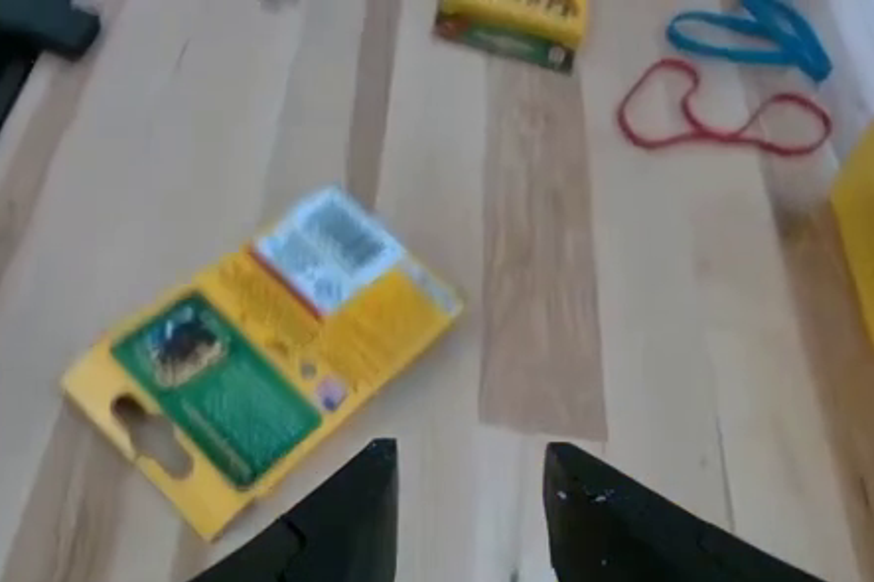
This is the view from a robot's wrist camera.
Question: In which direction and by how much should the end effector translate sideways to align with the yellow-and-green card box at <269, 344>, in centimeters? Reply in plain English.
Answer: The side-to-side move that centers the gripper on the yellow-and-green card box at <269, 344> is 5.6 centimeters left.

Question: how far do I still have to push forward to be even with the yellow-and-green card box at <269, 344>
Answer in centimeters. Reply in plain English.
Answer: The forward offset of the yellow-and-green card box at <269, 344> from the gripper's fingertips along the gripper's axis is 9.5 centimeters.

